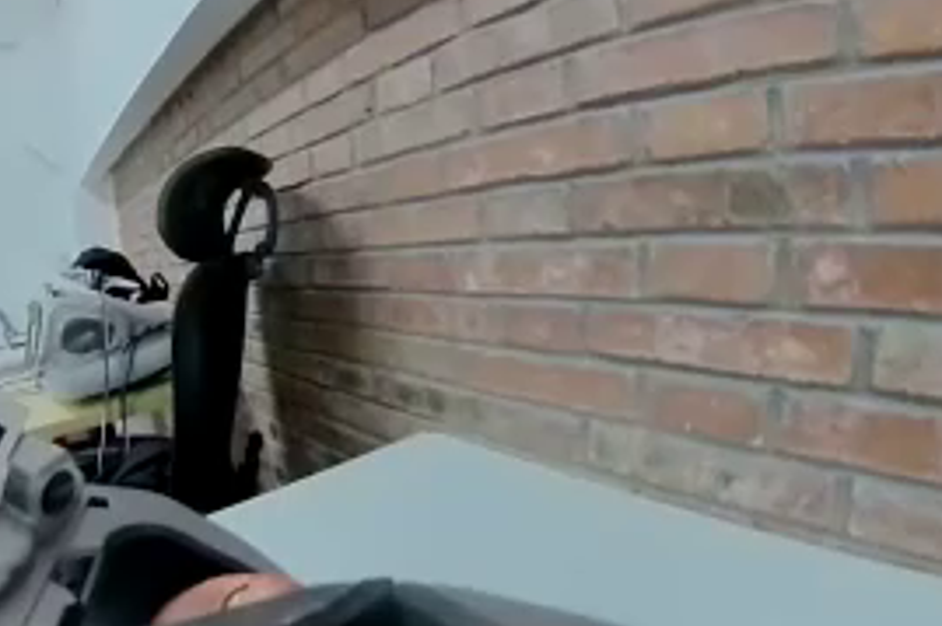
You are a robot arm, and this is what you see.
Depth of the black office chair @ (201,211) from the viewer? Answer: 0.669 meters
